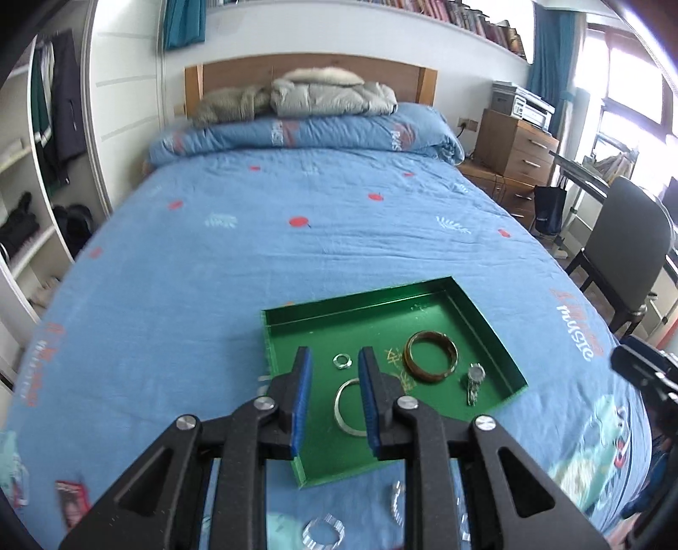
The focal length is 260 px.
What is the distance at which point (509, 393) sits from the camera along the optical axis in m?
0.274

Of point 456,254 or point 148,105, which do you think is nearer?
point 456,254

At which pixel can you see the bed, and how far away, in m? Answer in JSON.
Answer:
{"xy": [297, 237], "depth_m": 0.502}

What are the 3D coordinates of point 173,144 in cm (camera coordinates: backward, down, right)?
(-88.6, -63.7, -73.4)

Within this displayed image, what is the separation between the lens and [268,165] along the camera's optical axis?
0.842 m

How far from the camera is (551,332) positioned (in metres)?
0.359

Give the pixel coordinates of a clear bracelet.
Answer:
(324, 531)

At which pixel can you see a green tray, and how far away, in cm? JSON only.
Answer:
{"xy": [428, 312], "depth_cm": 37.8}

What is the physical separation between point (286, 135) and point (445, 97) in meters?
1.199

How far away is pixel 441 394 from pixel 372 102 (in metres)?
1.194

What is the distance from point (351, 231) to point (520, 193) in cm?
162.8

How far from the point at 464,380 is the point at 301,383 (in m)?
0.286

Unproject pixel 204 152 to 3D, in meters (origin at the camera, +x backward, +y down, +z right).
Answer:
(-0.954, -0.598, -0.593)

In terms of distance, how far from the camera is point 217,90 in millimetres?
915

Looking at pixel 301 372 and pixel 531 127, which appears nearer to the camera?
pixel 301 372

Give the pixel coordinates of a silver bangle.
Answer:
[345,408]

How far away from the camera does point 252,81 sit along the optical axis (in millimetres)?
1123

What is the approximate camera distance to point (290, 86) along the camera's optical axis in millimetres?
903

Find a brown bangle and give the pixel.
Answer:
(431, 356)

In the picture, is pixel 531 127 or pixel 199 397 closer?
pixel 199 397

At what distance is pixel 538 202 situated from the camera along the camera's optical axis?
131.2cm

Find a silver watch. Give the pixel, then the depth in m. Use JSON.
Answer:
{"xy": [475, 381], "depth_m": 0.276}

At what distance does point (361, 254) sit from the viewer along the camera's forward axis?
48.0cm
